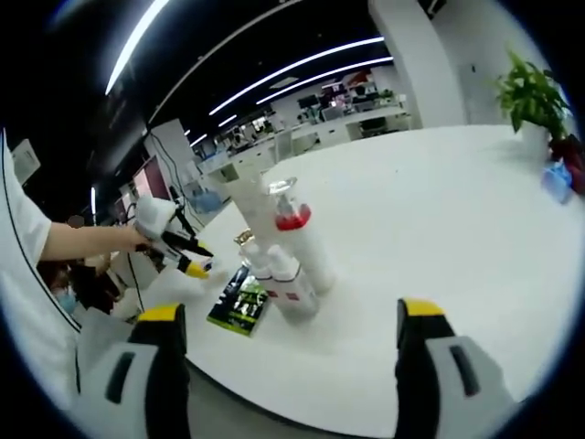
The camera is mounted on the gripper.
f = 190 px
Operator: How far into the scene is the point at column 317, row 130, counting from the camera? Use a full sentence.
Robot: In this image, the depth of the point at column 317, row 130 is roughly 236cm.
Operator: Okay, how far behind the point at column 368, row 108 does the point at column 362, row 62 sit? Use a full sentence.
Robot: Subtracting the depth of the point at column 368, row 108 from that of the point at column 362, row 62 gives 83cm.
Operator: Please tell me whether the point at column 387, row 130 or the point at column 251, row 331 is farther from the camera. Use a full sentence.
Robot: Depth comparison of the point at column 387, row 130 and the point at column 251, row 331: the farther is the point at column 387, row 130.
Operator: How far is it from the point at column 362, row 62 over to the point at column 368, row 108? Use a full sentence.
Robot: The vector from the point at column 362, row 62 to the point at column 368, row 108 has a length of 252cm.
